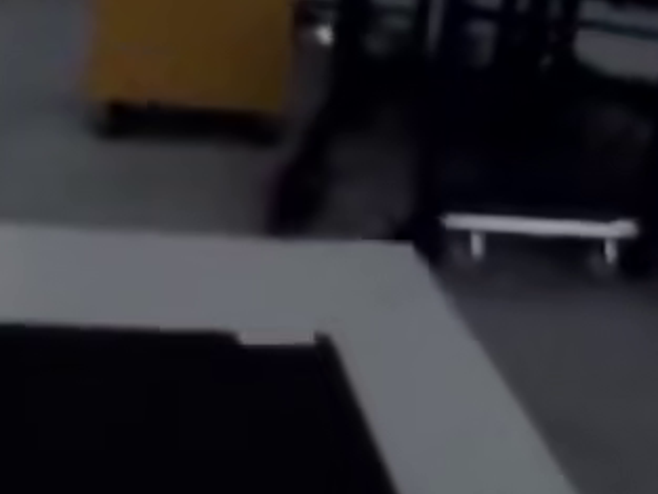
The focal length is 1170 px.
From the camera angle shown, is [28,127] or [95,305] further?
[28,127]

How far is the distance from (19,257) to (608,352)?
1639 mm

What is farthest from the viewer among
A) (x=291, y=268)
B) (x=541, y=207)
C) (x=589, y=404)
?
(x=541, y=207)

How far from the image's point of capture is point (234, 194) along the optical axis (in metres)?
3.14

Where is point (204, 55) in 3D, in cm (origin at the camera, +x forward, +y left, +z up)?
(346.3, 37.4, 57.7)

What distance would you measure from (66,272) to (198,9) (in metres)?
2.48

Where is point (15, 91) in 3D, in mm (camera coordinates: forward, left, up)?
(3831, 1071, 528)

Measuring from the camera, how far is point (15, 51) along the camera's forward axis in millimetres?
4333

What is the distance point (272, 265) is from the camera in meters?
1.10

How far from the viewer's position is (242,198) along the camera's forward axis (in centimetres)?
310.3

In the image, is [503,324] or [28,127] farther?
[28,127]

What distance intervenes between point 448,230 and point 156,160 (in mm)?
925

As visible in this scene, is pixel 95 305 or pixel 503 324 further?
pixel 503 324

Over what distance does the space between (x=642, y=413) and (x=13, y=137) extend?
80.51 inches

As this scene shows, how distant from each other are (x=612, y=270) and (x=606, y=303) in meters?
0.23

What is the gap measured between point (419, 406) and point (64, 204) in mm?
2160

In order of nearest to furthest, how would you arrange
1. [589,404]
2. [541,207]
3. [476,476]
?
1. [476,476]
2. [589,404]
3. [541,207]

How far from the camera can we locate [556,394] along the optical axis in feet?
7.29

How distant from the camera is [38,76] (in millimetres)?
4035

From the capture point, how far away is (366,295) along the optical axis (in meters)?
1.06

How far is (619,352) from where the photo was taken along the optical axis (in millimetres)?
2423

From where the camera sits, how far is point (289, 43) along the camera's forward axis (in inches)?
135.72

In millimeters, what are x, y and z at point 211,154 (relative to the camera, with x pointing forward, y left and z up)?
(3429, 348, 273)
